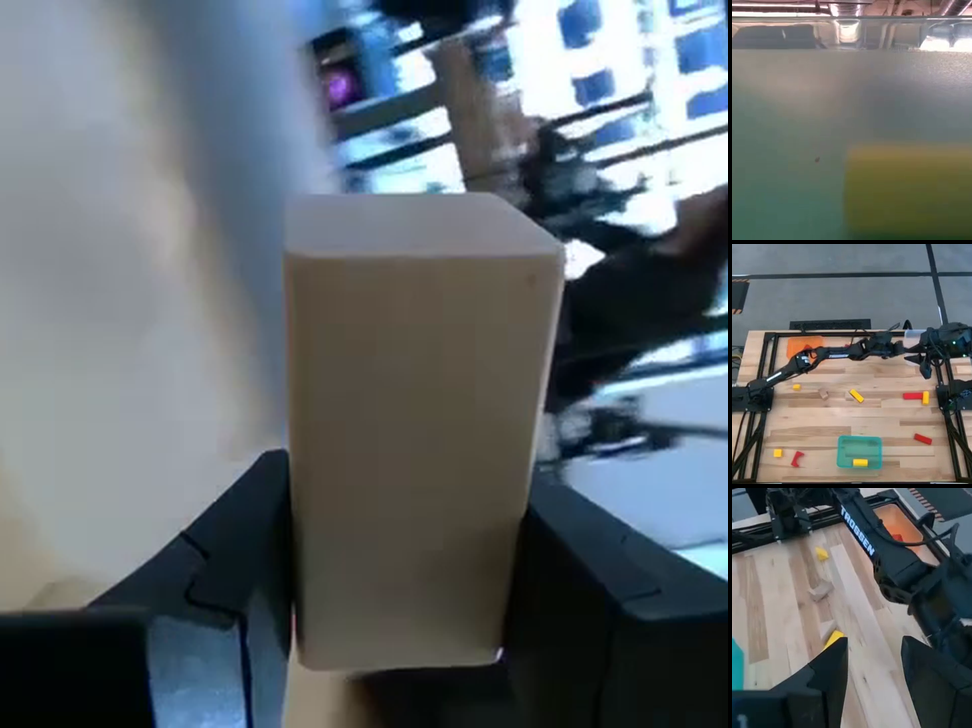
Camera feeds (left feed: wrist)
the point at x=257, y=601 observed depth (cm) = 7.0
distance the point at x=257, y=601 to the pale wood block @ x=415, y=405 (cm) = 2.8
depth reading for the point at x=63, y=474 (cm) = 15.5
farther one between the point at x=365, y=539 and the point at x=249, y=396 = point at x=249, y=396
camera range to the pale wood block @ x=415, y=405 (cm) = 7.5
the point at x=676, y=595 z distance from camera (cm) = 6.3
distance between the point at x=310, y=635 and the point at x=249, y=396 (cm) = 16.0
